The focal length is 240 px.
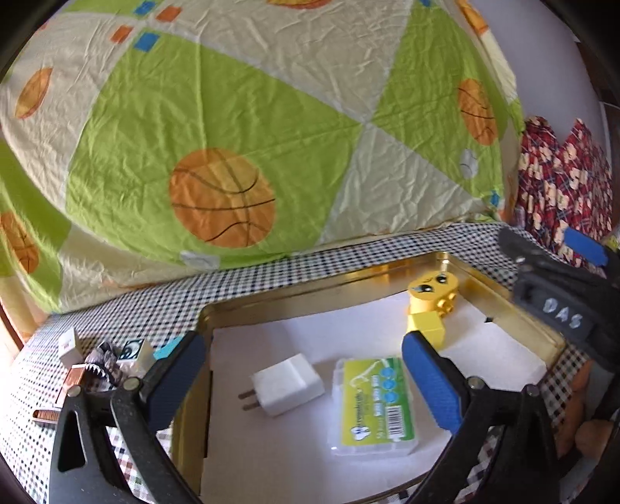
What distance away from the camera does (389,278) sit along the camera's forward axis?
256 mm

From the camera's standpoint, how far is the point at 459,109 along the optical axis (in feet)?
1.08

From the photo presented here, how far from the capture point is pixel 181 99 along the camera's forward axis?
0.807 ft

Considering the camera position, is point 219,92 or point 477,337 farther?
point 219,92

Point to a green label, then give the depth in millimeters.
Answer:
[374,407], 125 millimeters

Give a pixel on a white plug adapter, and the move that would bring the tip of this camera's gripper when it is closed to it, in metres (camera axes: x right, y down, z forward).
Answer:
(287, 384), offset (-0.011, 0.054, 0.029)

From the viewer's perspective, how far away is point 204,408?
152 millimetres

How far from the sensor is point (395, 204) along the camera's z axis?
38.7 cm

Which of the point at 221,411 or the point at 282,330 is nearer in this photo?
the point at 221,411

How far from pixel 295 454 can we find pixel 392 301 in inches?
7.59

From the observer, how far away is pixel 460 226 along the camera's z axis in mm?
414

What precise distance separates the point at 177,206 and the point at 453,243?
0.47m

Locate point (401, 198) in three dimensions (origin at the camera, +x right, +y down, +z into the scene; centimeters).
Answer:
(17.5, -11.8, 38.5)

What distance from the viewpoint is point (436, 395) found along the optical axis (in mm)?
69

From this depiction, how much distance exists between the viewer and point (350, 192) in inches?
14.26

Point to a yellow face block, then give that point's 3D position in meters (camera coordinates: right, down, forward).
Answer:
(432, 289), at (0.131, 0.025, 0.214)

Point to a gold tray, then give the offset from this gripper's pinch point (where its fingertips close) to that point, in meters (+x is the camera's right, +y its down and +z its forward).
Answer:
[295, 295], offset (-0.008, -0.004, 0.111)

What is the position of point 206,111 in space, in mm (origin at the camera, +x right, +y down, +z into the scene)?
(-137, -218, 264)

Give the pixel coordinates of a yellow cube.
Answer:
(426,330)

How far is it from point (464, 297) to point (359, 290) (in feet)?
0.43

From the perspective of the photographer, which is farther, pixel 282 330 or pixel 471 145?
pixel 471 145

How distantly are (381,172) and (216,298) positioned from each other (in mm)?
330
